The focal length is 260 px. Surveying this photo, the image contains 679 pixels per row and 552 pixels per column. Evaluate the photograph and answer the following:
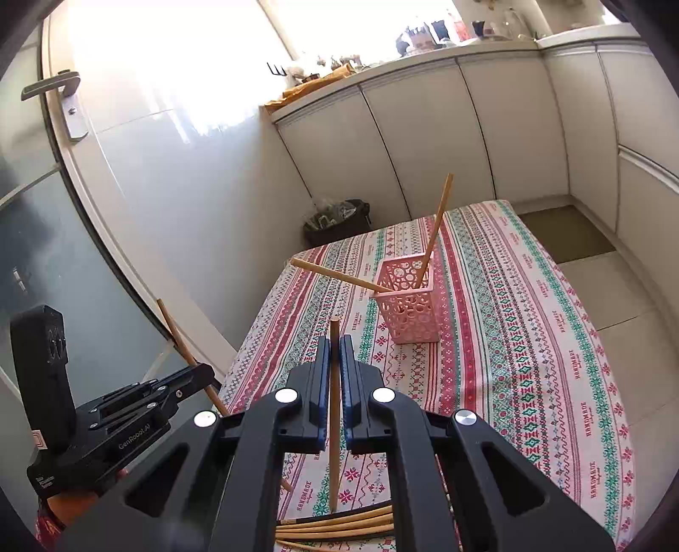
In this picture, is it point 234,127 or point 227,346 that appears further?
point 234,127

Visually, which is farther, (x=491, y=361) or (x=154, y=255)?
(x=154, y=255)

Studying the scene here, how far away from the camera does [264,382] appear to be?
1.303ft

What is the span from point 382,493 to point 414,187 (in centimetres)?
102.3

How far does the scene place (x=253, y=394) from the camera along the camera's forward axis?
15.06 inches

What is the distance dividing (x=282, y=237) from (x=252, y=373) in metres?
0.540

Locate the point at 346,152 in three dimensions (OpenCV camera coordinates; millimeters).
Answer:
(44, -514, 958)

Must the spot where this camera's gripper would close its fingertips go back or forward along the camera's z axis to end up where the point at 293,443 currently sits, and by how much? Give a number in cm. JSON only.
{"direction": "back", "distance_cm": 6.8}

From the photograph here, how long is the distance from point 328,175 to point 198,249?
2.238 ft

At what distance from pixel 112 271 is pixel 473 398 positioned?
1.628 feet

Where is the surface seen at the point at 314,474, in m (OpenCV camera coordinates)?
(-0.023, 0.223, 0.242)

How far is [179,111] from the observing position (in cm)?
50.3

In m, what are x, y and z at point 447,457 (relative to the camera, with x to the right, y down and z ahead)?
(0.032, 0.050, 0.057)

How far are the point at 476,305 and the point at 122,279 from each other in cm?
52.4

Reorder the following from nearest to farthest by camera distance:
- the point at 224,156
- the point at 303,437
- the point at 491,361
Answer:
the point at 303,437 < the point at 491,361 < the point at 224,156

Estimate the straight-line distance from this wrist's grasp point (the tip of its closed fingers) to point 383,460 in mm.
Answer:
192

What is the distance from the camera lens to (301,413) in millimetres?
70

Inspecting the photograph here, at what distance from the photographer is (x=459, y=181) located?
0.914 meters

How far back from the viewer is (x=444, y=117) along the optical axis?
77.5 centimetres

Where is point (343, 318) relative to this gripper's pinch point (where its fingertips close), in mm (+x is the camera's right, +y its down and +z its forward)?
(14, 28, 321)

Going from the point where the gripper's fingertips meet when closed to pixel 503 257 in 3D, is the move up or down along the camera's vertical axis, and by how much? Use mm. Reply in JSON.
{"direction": "up", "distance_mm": 77}

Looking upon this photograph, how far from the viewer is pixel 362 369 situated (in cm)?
8.8

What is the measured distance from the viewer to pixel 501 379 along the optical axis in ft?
0.790

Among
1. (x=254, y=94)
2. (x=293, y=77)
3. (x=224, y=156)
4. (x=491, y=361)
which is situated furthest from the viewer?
(x=293, y=77)

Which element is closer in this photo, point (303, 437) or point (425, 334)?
point (303, 437)

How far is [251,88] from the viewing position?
818 millimetres

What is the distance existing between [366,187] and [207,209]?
66.9 centimetres
